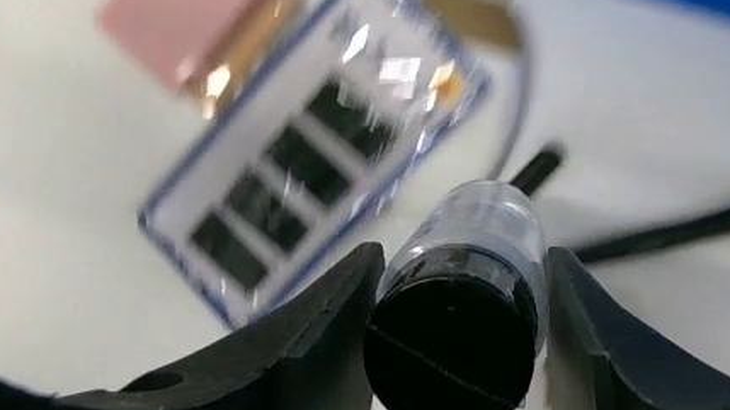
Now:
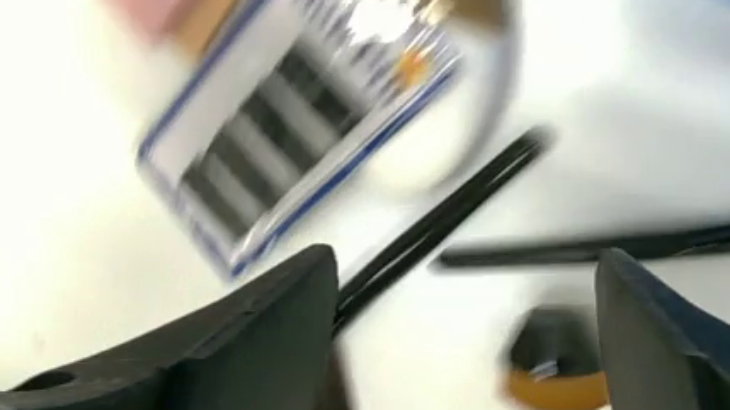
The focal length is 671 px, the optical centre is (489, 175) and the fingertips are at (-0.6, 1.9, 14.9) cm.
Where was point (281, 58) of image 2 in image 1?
[311, 95]
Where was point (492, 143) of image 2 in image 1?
[515, 159]
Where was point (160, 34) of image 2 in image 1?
[182, 86]
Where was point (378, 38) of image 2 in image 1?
[410, 64]
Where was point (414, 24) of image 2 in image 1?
[445, 48]
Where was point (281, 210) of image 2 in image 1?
[306, 246]
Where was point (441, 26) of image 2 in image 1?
[469, 48]
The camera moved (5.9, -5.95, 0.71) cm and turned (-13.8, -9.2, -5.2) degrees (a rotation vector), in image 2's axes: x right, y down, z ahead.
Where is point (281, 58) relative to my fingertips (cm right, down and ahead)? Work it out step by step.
In image 1: (311, 95)
Lens distortion: small
Without the rotation = (311, 95) rotated by (13.8, 9.2, 5.2) degrees = (431, -84)
Disparity in x = 431 − 281 = 150 px
Pixels from centre = 431 − 489 = -58 px
Depth = (focal length × move right − pixels from centre × move ahead) ÷ disparity = (671 × 5.9 − (-58) × 0.71) ÷ 150 = (3958.9 − (-41.18)) ÷ 150 = 4000.08 ÷ 150 = 26.7 cm
Right of the camera = (x − centre x) × depth ÷ focal length = (281 − 489) × 26.7 ÷ 671 = -8.3 cm
Down from the camera = (y − centre y) × depth ÷ focal length = (58 − 175) × 26.7 ÷ 671 = -4.7 cm
Offset = (right, down, depth) − fingertips = (-8.3, -4.7, 26.7) − (-0.6, 1.9, 14.9) = (-7.7, -6.6, 11.8) cm
Would closing now pinch that exact spot? no
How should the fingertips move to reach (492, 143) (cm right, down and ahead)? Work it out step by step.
In image 1: (515, 159)
Lens distortion: small
Without the rotation = (515, 159) rotated by (13.8, 9.2, 5.2) degrees = (637, -1)
Disparity in x = 637 − 492 = 145 px
Pixels from centre = 637 − 489 = 148 px
Depth = (focal length × move right − pixels from centre × move ahead) ÷ disparity = (671 × 5.9 − 148 × 0.71) ÷ 145 = (3958.9 − 105.08) ÷ 145 = 3853.82 ÷ 145 = 26.6 cm
Right of the camera = (x − centre x) × depth ÷ focal length = (492 − 489) × 26.6 ÷ 671 = 0.1 cm
Down from the camera = (y − centre y) × depth ÷ focal length = (143 − 175) × 26.6 ÷ 671 = -1.3 cm
Offset = (right, down, depth) − fingertips = (0.1, -1.3, 26.6) − (-0.6, 1.9, 14.9) = (0.7, -3.2, 11.7) cm
Would closing now pinch that exact spot? no
